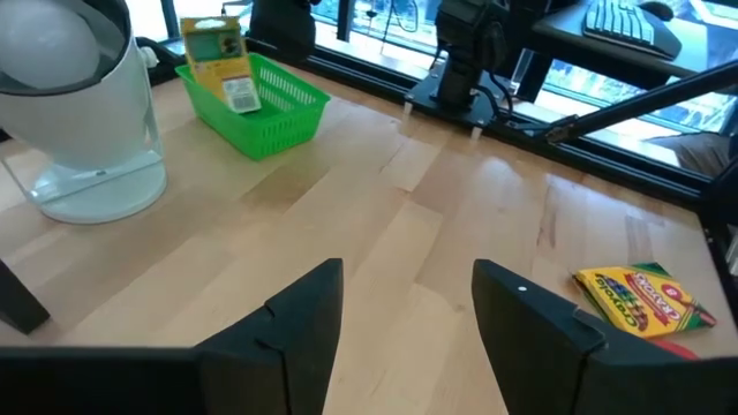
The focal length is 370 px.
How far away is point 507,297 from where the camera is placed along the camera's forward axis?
0.273ft

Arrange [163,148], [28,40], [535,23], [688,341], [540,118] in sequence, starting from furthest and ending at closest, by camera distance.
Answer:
[535,23], [540,118], [163,148], [688,341], [28,40]

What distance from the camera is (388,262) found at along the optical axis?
1.106 ft

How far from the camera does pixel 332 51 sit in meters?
0.643

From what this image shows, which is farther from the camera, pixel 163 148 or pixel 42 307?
pixel 163 148

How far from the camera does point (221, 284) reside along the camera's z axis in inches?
11.56

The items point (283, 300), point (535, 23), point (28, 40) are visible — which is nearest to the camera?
point (283, 300)

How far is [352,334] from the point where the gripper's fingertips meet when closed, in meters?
0.185

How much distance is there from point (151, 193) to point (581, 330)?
1.219 ft

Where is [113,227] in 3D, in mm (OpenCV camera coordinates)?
(-222, 14, 318)

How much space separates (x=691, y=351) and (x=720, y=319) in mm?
66

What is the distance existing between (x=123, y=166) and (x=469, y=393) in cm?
36.1

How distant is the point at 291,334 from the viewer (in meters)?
0.062

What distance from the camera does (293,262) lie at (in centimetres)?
32.0

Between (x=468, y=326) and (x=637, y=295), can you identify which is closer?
(x=468, y=326)

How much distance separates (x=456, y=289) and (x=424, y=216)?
0.094 meters

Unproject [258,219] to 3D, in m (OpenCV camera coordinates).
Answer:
(-0.107, 0.008, 0.351)

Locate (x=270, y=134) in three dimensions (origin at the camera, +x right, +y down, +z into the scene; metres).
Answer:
(-0.109, -0.082, 0.399)

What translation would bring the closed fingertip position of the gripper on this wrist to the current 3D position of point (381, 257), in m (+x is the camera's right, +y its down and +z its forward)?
(-0.002, 0.023, 0.230)

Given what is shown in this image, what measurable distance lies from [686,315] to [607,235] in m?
0.109

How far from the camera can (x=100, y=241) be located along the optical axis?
306 millimetres

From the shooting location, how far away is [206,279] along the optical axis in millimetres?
294

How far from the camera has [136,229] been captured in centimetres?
31.9

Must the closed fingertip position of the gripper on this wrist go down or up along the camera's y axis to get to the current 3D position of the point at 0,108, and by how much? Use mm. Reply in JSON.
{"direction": "up", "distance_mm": 79}

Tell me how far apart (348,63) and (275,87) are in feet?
0.621

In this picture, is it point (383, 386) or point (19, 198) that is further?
point (19, 198)

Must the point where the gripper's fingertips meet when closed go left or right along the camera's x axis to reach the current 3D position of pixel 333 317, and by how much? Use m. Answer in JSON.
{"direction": "left", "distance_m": 0.019}
